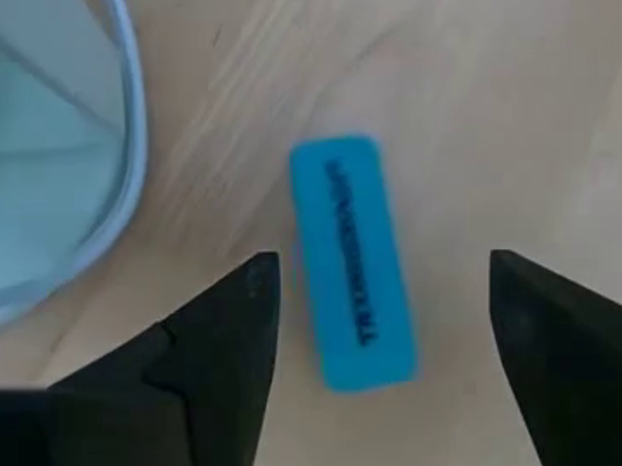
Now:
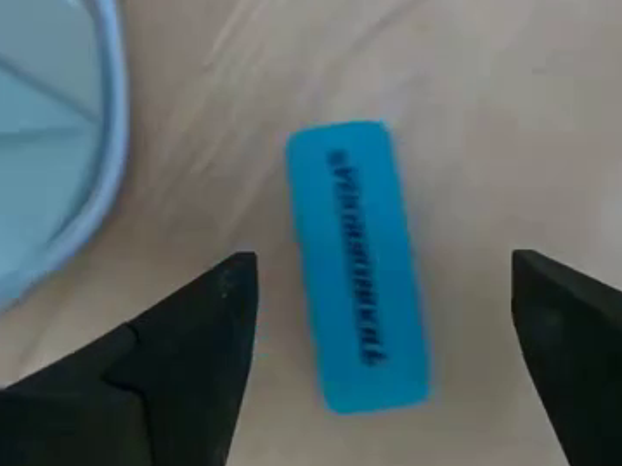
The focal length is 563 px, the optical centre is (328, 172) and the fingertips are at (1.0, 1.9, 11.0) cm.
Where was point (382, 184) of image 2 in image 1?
[370, 191]
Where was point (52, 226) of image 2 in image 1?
[82, 230]
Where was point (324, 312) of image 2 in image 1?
[324, 300]
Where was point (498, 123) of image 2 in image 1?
[470, 134]
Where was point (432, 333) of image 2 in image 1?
[417, 320]
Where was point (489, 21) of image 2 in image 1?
[463, 45]
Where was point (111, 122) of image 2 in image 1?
[132, 137]
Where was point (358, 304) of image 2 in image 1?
[353, 293]
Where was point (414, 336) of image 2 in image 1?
[402, 322]
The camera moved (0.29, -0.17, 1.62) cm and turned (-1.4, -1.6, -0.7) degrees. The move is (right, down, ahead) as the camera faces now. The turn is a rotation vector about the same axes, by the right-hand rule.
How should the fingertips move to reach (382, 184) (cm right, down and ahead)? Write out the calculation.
In image 1: (370, 191)
Lens distortion: small
Corrected for the turn = (370, 191) rotated by (1.4, 1.6, 0.7) degrees = (386, 178)
Disparity in y = 178 − 184 = -6 px, too small to triangulate
Depth ≈ 10.9 cm
Right of the camera = (x − centre x) × depth ÷ focal length = (382 − 328) × 10.9 ÷ 563 = 1.0 cm
Down from the camera = (y − centre y) × depth ÷ focal length = (184 − 172) × 10.9 ÷ 563 = 0.2 cm
Offset = (right, down, depth) − fingertips = (1.0, 0.2, 10.9) − (1.0, 1.9, 11.0) = (0.0, -1.7, -0.1) cm
Would the fingertips close on that exact spot? maybe
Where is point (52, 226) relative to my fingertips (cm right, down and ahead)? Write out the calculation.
In image 1: (82, 230)
Lens distortion: small
Corrected for the turn = (82, 230) rotated by (1.4, 1.6, 0.7) degrees = (100, 213)
Disparity in x = 100 − 52 = 48 px
Pixels from centre = 100 − 328 = -228 px
Depth = (focal length × move right − pixels from centre × move ahead) ÷ disparity = (563 × 0.29 − (-228) × 1.62) ÷ 48 = (163.27 − (-369.36)) ÷ 48 = 532.63 ÷ 48 = 11.1 cm
Right of the camera = (x − centre x) × depth ÷ focal length = (52 − 328) × 11.1 ÷ 563 = -5.4 cm
Down from the camera = (y − centre y) × depth ÷ focal length = (226 − 172) × 11.1 ÷ 563 = 1.1 cm
Offset = (right, down, depth) − fingertips = (-5.4, 1.1, 11.1) − (1.0, 1.9, 11.0) = (-6.4, -0.8, 0.1) cm
Would the fingertips close on that exact spot? no
